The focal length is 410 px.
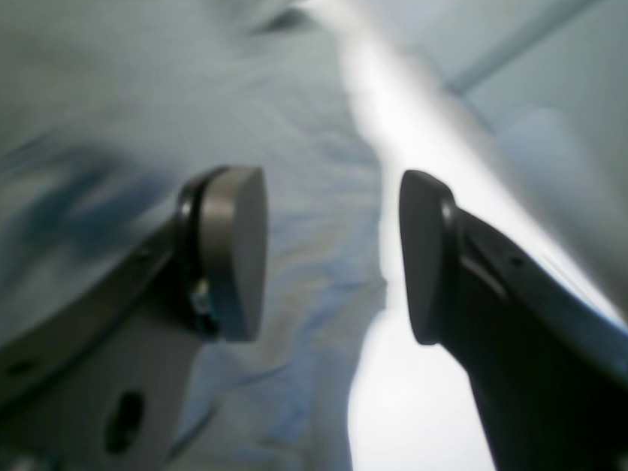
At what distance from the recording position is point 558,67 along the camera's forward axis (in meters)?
0.57

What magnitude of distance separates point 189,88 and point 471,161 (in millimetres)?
422

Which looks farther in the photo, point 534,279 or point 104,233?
point 104,233

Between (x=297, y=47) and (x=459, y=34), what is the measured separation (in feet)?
0.99

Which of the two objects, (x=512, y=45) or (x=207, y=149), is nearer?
(x=207, y=149)

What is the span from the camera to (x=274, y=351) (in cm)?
24.6

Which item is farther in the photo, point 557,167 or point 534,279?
point 557,167

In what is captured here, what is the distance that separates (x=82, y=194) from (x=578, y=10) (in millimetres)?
615

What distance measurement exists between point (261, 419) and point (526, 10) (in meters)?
0.59

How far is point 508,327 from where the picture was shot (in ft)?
0.24

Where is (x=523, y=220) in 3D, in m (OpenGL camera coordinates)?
(0.317, 0.023, -0.615)

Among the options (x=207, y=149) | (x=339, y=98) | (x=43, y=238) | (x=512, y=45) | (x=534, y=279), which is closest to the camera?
(x=534, y=279)

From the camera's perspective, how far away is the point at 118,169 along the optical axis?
235 millimetres

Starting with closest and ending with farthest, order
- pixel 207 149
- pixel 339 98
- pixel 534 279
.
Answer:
pixel 534 279 → pixel 207 149 → pixel 339 98

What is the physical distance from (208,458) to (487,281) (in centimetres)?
18.0

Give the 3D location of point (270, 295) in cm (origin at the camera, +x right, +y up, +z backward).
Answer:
(-2.8, -3.8, -26.2)

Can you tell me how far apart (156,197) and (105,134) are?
0.147ft

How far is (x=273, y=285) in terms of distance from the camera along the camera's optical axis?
26.7 cm

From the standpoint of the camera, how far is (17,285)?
186mm

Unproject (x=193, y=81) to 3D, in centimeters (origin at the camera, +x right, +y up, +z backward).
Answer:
(-8.5, 10.9, -29.2)

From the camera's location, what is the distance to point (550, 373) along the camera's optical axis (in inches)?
2.46

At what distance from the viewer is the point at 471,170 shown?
0.56 metres

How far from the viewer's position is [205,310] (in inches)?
3.66
